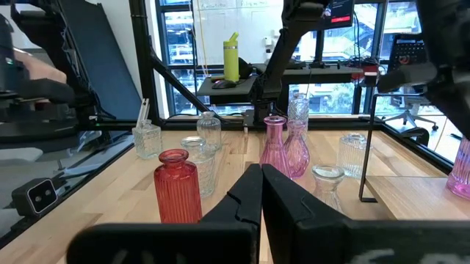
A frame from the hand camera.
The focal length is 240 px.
Expressed in the hand's own frame, the displacement to the red vase at [175, 175] is 86 millimeters to the left, 87 millimeters down and 143 millimeters forward.
The lateral move that lines the hand up with the ribbed pink vase at [273, 157] is 42 millimeters to the right.
The estimated depth of the ribbed pink vase at [273, 157] from the camera is 383 millimeters.
